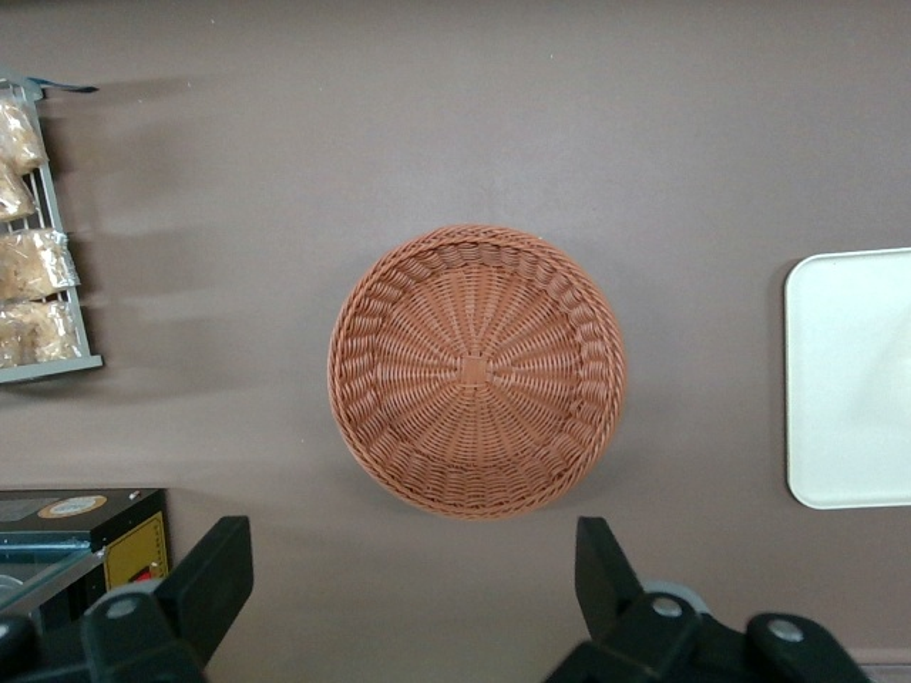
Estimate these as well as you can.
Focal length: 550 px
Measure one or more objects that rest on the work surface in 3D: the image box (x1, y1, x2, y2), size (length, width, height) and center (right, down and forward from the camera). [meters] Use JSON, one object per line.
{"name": "round wicker basket", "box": [329, 225, 625, 519], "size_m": [0.282, 0.279, 0.059], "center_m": [0.020, 0.033, 0.564]}

